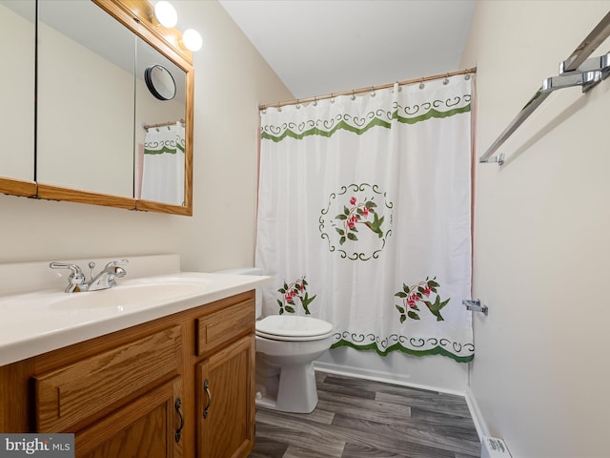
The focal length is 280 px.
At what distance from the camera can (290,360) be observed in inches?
61.4

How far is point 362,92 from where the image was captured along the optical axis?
1998 mm

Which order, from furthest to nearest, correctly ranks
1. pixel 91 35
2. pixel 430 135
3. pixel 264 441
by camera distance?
pixel 430 135
pixel 264 441
pixel 91 35

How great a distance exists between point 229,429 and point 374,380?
4.05ft

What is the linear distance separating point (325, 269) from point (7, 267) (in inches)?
63.7

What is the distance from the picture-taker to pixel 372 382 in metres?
1.97

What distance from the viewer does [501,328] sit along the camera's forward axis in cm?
124

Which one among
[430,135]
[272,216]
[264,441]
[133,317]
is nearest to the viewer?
[133,317]

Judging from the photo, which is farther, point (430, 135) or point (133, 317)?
point (430, 135)

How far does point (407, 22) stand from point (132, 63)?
1.72m

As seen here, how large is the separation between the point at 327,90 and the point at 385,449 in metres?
2.81

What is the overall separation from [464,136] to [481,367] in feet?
4.44

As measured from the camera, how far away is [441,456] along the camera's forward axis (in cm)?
131

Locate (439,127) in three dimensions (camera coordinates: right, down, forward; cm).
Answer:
(87, -66, 183)

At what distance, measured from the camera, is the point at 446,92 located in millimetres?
1807

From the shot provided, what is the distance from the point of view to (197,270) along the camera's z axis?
163 centimetres

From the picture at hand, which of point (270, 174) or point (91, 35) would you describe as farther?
point (270, 174)

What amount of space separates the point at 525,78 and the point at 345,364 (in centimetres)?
194

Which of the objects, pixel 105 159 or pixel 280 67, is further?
pixel 280 67

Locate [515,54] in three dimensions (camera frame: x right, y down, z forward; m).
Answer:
(0.84, -0.70, 1.13)

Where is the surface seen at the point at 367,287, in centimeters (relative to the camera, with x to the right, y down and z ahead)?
(43, 41, 196)

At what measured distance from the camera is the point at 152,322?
76 centimetres

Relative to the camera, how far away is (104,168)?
3.70ft
